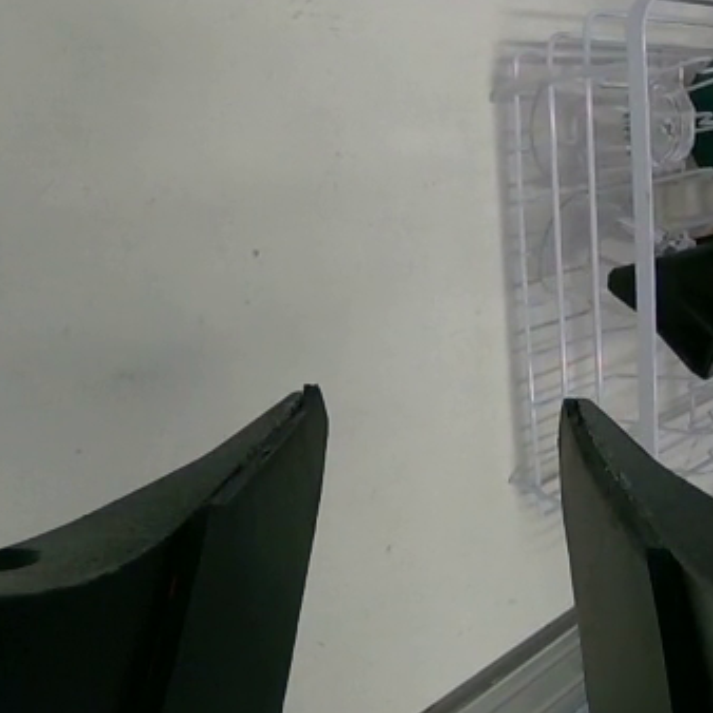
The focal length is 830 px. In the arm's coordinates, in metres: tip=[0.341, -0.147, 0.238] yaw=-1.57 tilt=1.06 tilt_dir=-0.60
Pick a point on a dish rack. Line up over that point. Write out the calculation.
Dish rack: at (568, 85)
Going straight down, the gripper lands at: (33, 324)
Error right in the picture ≈ 0.309 m
Error up in the picture ≈ 0.133 m
Picture right, in the arm's axes = (cos(yaw), sin(yaw)) = (cos(-1.57), sin(-1.57)) = (0.001, -1.000)
Picture up, in the arm's axes = (-sin(yaw), cos(yaw)) = (1.000, 0.001)
Move = error right × picture right + error up × picture up = 0.309 × (0.001, -1.000) + 0.133 × (1.000, 0.001) = (0.133, -0.309) m
Target = tip + move = (0.341, -0.147) + (0.133, -0.309) = (0.474, -0.456) m
Distance to move = √(0.133² + (-0.309)²) = 0.336 m
Lined up to begin with (within 0.02 m)? 0.336 ≥ 0.02, so no
